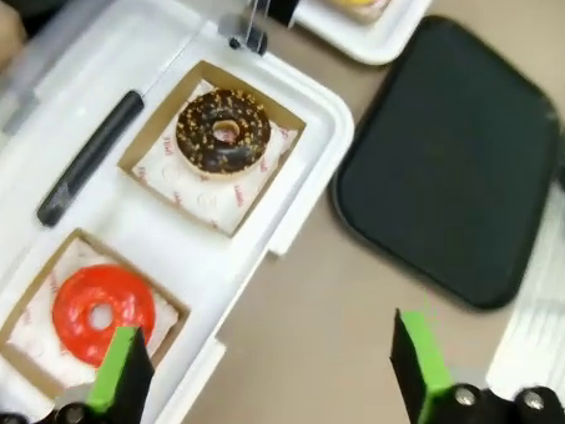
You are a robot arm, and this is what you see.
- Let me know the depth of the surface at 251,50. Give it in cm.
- I'd estimate 45.8 cm.
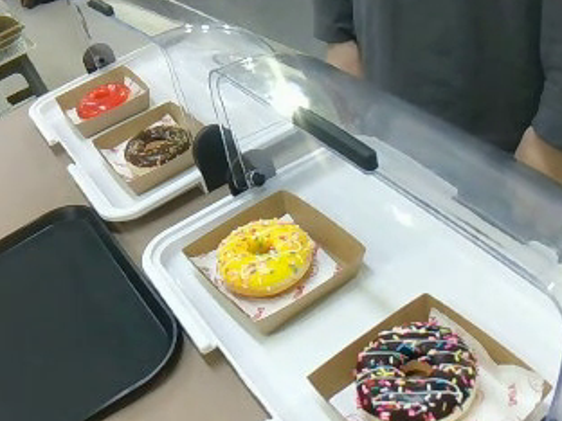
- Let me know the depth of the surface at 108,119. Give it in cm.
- I'd estimate 93.2 cm.
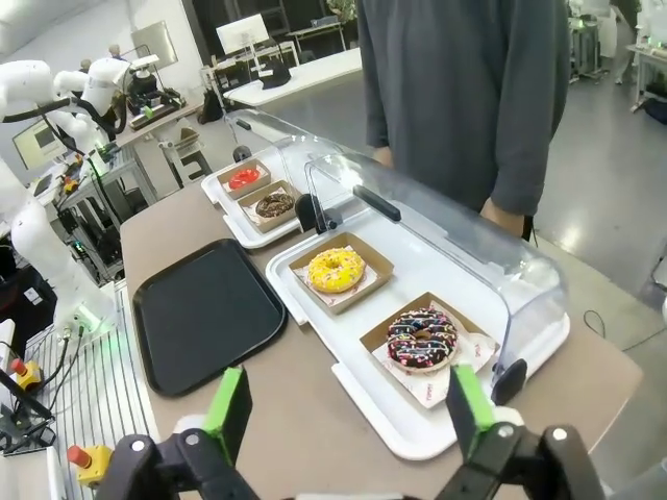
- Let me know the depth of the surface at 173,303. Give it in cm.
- I'd estimate 69.1 cm.
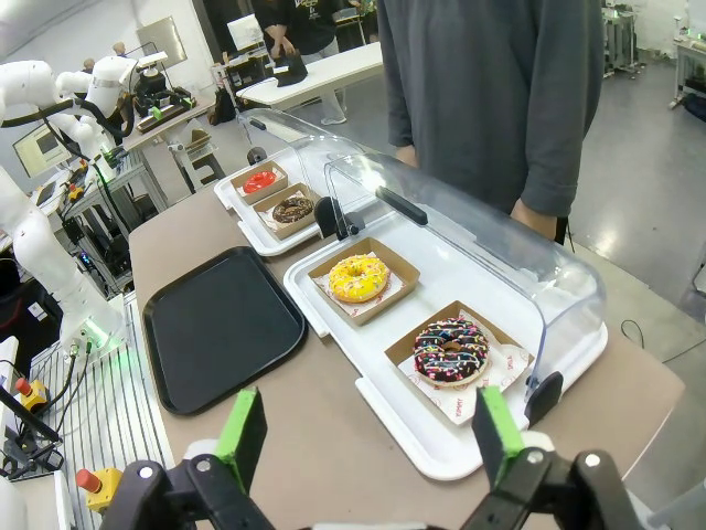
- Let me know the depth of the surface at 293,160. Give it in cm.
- I'd estimate 105.0 cm.
